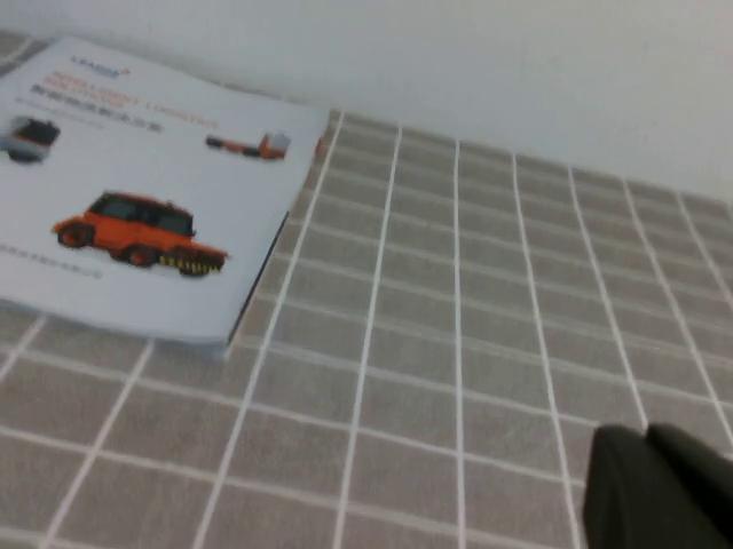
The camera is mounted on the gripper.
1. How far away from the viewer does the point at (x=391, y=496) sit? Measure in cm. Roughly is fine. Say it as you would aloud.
Twenty-nine centimetres.
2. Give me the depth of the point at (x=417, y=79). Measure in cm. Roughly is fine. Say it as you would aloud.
Fifty-six centimetres.
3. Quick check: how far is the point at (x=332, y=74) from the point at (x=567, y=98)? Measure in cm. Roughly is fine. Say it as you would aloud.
Nineteen centimetres.
